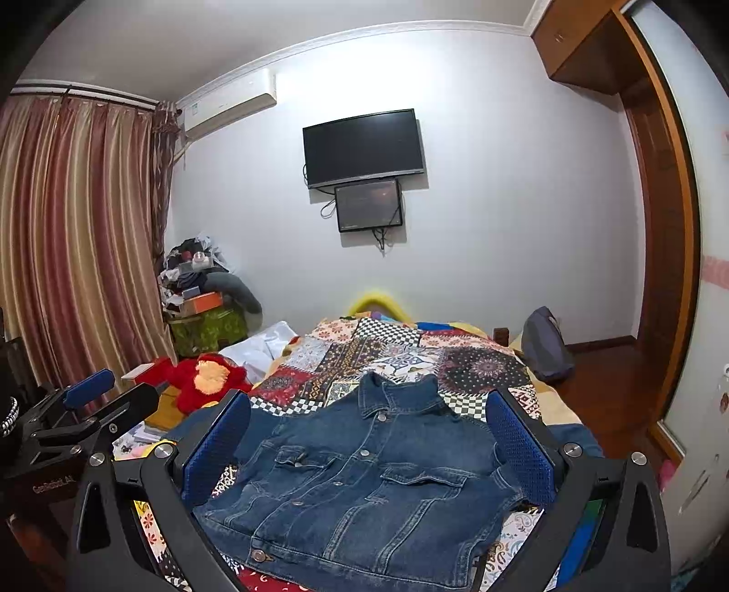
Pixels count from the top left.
How far does the camera sit from the spot at (x=211, y=142) in m? A rough figure will do. Just the number.
1.7
Assess if the spot at (x=199, y=223) is at a larger distance from the camera than the spot at (x=238, y=432). Return a boolean.
true
Which one is deeper in the image, the spot at (x=525, y=212) or the spot at (x=420, y=401)?
spot at (x=525, y=212)
What depth does the camera see the spot at (x=326, y=180) at in m? A rough figure will do. Just the number.
1.6
the depth at the spot at (x=419, y=248) in m? A rough figure will do. Just the number.
1.7
Tell me how far it is between the spot at (x=420, y=401) and the spot at (x=525, y=212). I need it in m. A rough figure will do. Just the number.
1.5
